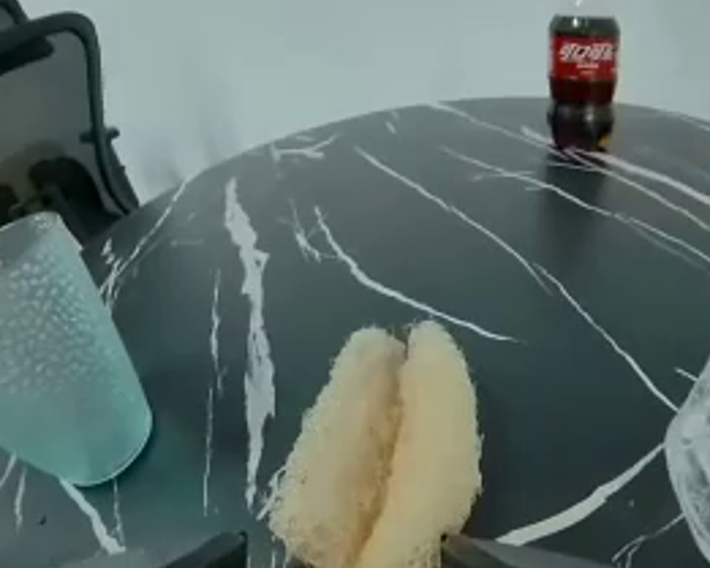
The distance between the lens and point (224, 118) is one hundred eight centimetres.
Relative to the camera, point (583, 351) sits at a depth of sixteen centimetres.
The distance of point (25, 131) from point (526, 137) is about ninety-two centimetres.
